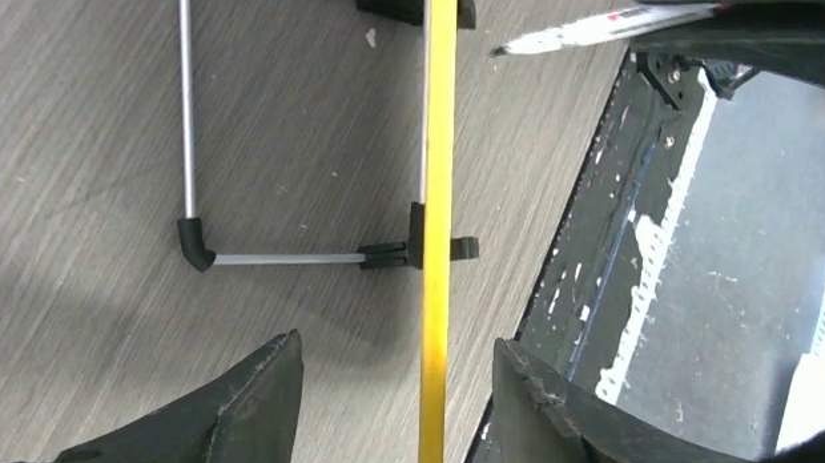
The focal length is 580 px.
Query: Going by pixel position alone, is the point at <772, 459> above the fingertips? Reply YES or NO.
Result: NO.
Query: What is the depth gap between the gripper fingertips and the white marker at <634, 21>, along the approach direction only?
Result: Roughly 13.1 cm.
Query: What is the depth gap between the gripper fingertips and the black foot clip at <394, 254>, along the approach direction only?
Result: Roughly 14.2 cm.
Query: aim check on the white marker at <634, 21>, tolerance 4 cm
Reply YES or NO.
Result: NO.
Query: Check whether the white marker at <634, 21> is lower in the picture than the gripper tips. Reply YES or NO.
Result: NO.
